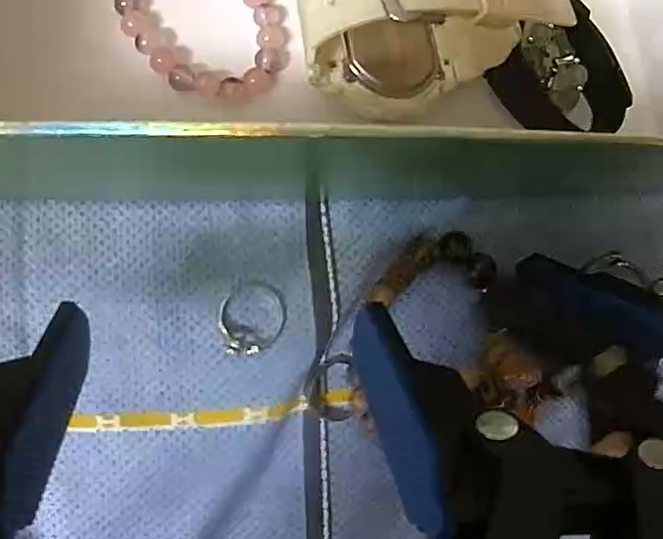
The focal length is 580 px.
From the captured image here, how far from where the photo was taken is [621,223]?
0.695 feet

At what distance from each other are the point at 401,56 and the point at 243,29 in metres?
0.050

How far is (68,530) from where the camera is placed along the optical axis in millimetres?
142

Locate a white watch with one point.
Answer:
(404,21)

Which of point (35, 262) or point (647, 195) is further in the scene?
point (647, 195)

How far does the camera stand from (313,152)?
110 mm

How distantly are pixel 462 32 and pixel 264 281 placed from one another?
0.099m

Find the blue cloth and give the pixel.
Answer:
(180, 505)

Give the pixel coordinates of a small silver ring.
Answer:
(253, 315)

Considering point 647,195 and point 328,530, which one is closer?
point 328,530

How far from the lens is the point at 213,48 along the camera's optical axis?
0.163 metres

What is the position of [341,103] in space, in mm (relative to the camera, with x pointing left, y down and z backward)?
(-4, -51, -173)

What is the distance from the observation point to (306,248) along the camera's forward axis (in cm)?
17.2

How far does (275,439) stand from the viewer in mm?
164

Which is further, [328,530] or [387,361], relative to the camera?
[328,530]

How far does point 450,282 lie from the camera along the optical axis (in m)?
0.186

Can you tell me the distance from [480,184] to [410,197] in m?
0.024

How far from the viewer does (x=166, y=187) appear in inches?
5.35

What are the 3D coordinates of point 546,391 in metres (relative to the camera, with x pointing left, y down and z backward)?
(-0.076, 0.044, -0.188)

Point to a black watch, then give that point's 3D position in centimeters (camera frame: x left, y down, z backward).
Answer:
(565, 68), at (-9.0, -6.9, -19.2)

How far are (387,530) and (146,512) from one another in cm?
7.5
